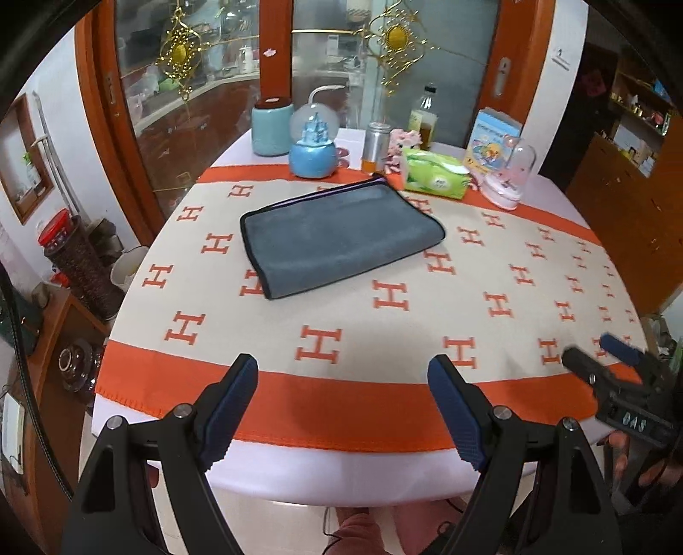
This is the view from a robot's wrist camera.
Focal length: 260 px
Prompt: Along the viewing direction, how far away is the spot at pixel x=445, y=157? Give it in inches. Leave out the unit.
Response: 19.6

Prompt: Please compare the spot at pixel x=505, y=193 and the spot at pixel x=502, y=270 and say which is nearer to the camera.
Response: spot at pixel x=502, y=270

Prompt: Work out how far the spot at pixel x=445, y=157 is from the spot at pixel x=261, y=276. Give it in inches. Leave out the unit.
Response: 18.5

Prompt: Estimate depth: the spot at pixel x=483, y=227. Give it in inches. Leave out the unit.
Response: 18.0

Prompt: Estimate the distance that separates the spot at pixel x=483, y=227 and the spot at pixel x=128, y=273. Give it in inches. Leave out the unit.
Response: 63.0

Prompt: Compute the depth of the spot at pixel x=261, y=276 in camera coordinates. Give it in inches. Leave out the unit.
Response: 12.1

